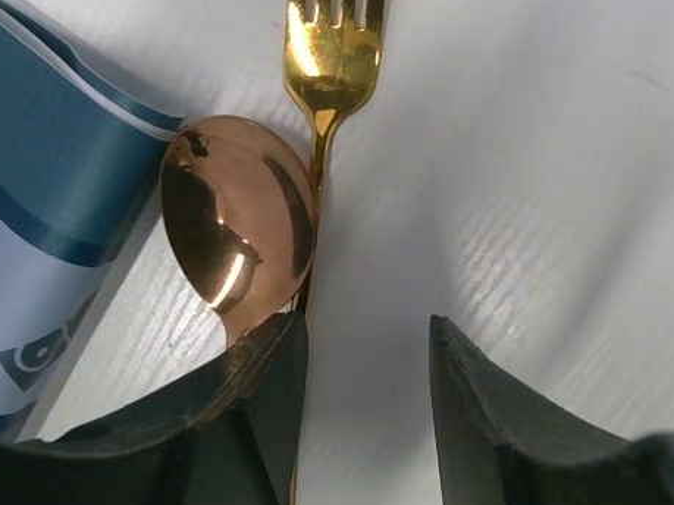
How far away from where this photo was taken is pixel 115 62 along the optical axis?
148 mm

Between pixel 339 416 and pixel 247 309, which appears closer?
pixel 247 309

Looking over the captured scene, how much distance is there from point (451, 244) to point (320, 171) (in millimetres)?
39

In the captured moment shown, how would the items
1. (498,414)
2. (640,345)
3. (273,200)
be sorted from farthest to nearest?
(640,345) → (273,200) → (498,414)

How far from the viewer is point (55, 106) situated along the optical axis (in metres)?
0.132

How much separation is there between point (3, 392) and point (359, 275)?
9.0 cm

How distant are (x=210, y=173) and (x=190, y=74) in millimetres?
35

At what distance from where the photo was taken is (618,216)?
144 millimetres

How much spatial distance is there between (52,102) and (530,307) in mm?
126

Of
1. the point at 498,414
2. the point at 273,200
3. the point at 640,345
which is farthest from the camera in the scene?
the point at 640,345

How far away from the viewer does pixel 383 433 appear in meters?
0.160

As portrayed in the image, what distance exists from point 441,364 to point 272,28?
0.298 feet

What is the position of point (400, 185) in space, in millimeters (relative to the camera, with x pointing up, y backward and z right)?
(17, -147, 16)

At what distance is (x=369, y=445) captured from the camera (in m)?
0.161

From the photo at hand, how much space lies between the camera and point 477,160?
145 mm

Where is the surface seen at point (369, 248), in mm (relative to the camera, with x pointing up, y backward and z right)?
(1, -151, 9)

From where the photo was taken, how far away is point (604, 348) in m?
0.151

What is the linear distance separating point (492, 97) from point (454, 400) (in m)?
0.082

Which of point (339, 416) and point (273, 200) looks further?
point (339, 416)

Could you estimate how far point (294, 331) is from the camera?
0.431 feet

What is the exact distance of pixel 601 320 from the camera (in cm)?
15.0

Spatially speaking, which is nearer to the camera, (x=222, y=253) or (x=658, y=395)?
(x=222, y=253)

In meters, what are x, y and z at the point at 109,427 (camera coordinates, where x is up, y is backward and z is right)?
(-0.023, -0.077, -0.030)
